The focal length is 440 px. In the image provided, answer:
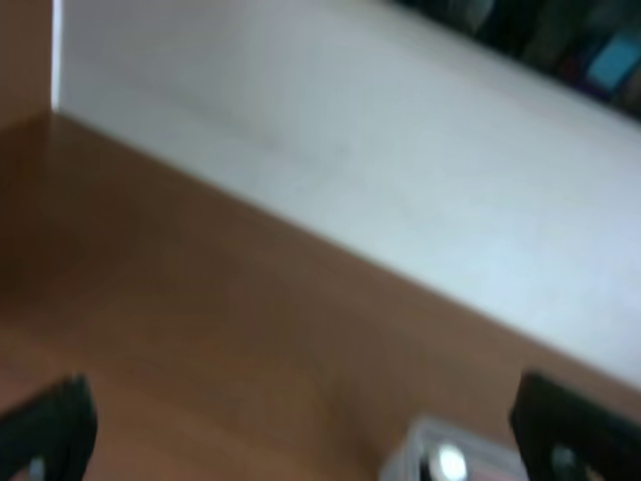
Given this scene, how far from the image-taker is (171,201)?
72.8 cm

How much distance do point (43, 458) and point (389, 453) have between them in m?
0.524

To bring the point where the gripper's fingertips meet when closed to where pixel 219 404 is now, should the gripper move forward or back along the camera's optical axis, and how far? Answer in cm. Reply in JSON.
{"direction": "forward", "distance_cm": 39.7}

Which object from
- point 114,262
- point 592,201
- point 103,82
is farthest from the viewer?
point 103,82

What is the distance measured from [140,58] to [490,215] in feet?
2.116

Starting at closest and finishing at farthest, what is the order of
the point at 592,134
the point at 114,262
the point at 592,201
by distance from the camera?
the point at 114,262
the point at 592,134
the point at 592,201

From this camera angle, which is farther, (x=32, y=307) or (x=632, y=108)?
(x=632, y=108)

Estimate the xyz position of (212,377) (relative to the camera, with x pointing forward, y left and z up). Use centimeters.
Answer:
(51.4, 12.9, -16.4)

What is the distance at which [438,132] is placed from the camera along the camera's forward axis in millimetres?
679

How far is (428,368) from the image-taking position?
667 millimetres

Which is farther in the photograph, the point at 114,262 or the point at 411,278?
the point at 411,278

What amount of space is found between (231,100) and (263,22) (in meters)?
0.137

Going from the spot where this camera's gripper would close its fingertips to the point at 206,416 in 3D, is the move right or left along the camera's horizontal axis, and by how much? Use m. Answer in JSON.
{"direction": "left", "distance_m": 0.124}

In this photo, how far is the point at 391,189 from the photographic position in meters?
0.746

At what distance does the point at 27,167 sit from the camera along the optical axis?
654mm

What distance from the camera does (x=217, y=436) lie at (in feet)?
1.523

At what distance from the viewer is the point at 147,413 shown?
454 mm

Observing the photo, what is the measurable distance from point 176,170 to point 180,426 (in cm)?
48.9

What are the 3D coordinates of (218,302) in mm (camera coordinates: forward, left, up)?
(602, 143, -87)

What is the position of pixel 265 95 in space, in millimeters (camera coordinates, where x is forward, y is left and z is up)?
(707, 91, 237)

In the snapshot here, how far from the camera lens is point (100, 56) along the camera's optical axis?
732mm

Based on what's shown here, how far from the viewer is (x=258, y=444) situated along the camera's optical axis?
0.476 metres

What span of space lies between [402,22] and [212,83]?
31.6cm

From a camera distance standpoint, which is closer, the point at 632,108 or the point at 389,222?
the point at 632,108

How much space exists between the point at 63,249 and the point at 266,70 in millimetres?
399

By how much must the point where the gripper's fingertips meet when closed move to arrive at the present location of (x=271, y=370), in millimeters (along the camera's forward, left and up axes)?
(459, 59, -133)

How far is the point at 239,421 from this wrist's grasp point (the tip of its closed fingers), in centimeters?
43.6
